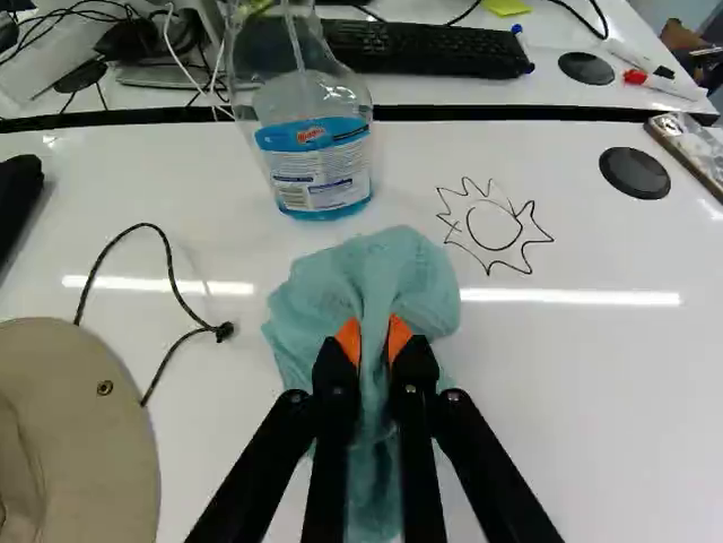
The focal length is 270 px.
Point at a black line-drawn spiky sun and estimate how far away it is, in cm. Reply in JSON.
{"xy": [495, 232], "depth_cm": 30.3}
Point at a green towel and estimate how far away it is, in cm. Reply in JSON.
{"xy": [369, 277], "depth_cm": 16.0}
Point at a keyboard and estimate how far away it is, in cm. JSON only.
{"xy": [373, 48], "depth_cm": 39.3}
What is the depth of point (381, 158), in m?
0.35
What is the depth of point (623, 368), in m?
0.24
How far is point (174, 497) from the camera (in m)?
0.20
